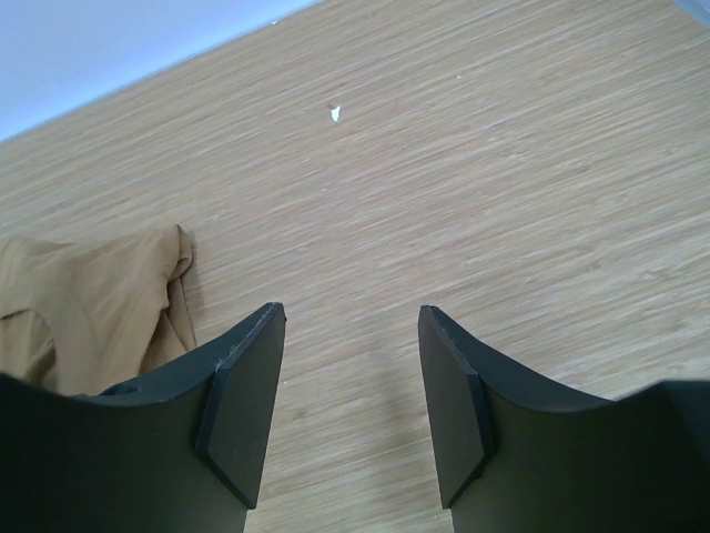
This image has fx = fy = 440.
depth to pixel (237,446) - 95mm.
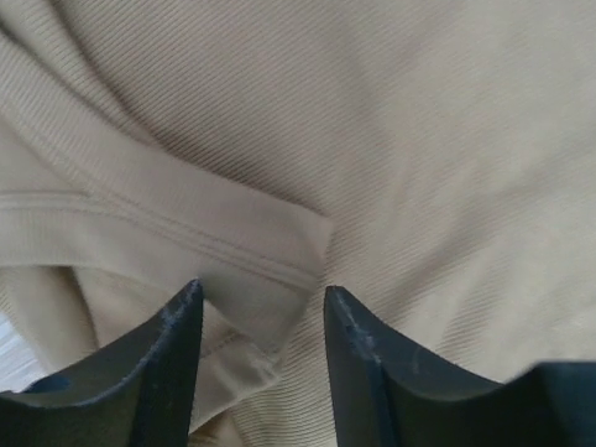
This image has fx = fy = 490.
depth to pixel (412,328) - 168mm.
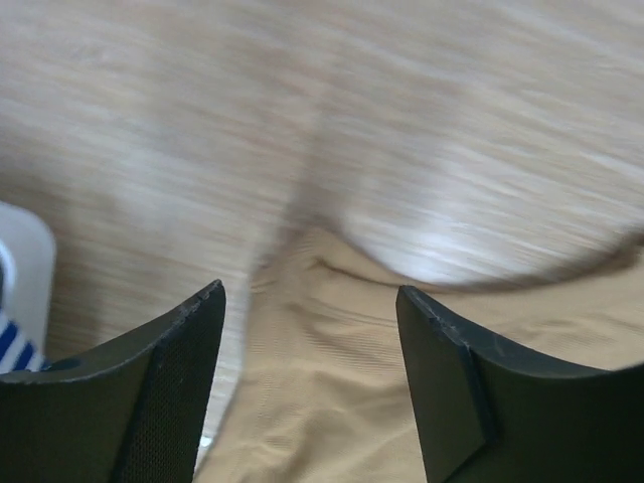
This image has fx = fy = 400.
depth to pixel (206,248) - 198mm.
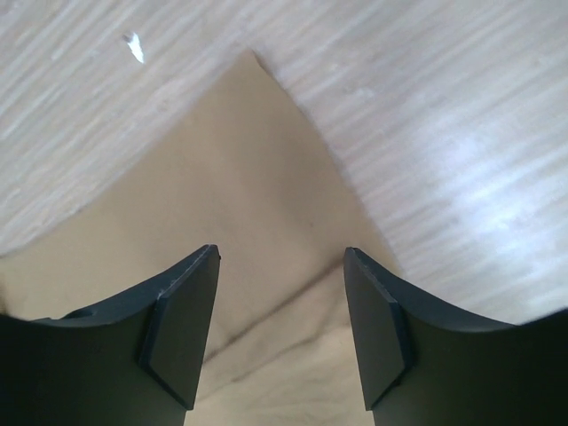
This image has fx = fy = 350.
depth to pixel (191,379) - 110mm.
